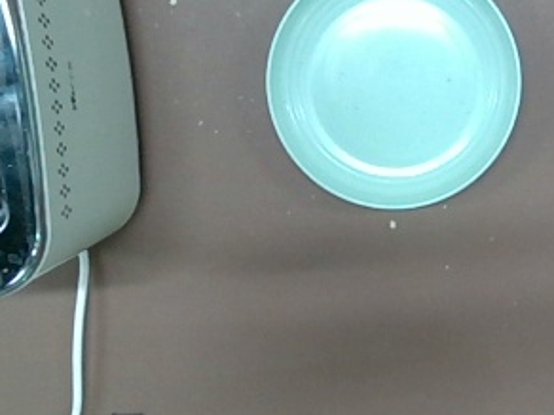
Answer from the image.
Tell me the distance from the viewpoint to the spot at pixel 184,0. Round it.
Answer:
0.60 m
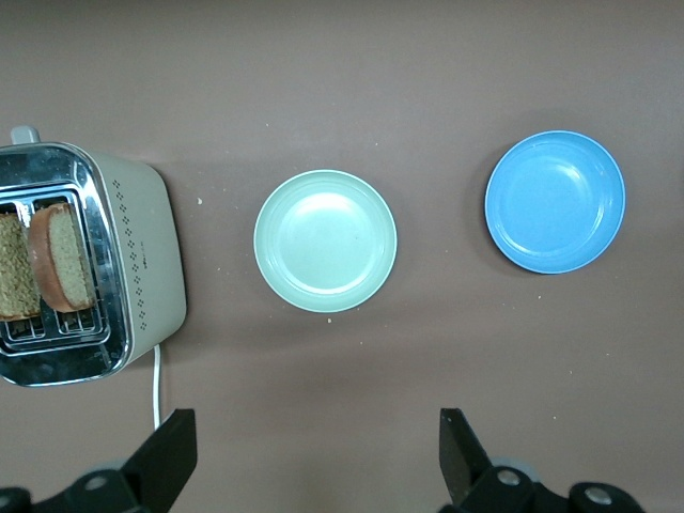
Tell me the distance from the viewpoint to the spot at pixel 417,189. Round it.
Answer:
0.59 m
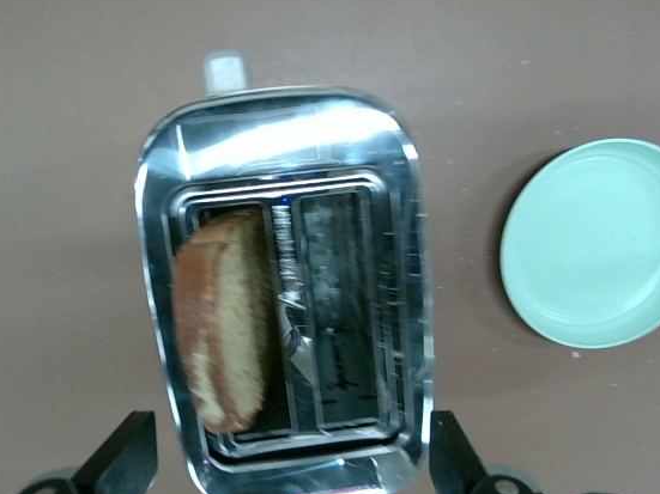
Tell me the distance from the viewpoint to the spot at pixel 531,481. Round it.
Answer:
0.50 m
